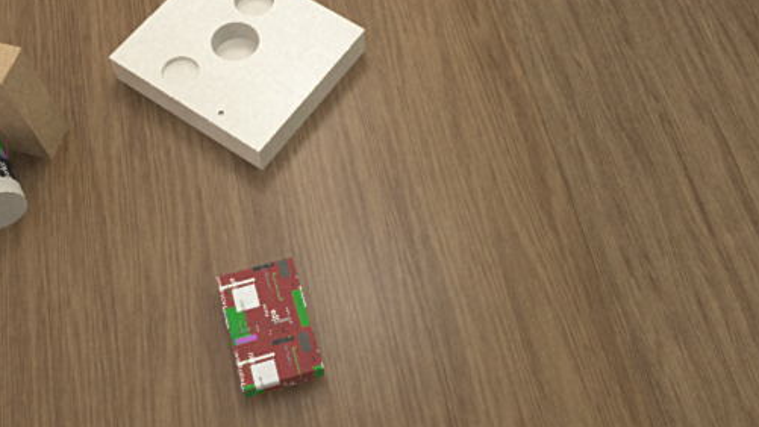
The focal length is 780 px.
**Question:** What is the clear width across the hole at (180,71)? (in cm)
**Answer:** 3.2 cm.

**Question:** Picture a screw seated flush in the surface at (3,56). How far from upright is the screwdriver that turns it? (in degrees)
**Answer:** 1 deg.

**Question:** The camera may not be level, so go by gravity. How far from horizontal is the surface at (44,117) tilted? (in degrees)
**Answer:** 90 deg.

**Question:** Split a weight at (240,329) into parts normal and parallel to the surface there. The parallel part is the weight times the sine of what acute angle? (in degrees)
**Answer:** 0 deg.

